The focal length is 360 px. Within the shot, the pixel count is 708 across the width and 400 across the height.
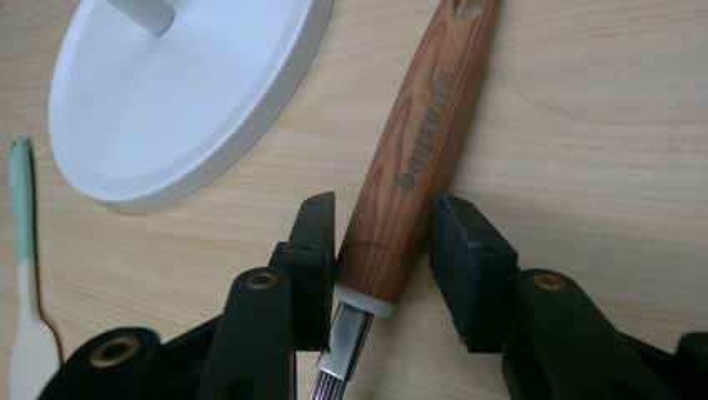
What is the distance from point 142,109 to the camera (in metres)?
0.190

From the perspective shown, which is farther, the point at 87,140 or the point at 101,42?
the point at 101,42

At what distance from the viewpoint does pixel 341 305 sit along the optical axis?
91 mm

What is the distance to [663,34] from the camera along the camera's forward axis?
10.3cm

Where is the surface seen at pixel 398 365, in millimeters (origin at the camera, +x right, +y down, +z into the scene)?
(14, 52, 113)

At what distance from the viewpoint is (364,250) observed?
89 mm

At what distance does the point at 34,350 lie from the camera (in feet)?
0.636

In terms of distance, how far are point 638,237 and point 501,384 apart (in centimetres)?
5.3

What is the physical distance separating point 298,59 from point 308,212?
92 mm

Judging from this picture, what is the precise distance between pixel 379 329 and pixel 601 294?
0.209 ft

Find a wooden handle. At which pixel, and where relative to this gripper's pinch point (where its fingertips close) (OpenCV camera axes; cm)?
[418, 140], offset (0.8, -2.1, -2.1)

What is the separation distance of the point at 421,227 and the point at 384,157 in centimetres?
2.0

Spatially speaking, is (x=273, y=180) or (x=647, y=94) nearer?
(x=647, y=94)

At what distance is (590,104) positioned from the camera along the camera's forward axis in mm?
107

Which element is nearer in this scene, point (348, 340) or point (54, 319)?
point (348, 340)

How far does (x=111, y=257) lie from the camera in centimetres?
18.9

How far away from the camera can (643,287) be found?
0.299 feet

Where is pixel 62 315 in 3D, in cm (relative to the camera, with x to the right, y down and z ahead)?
(-15.7, 6.3, 19.5)
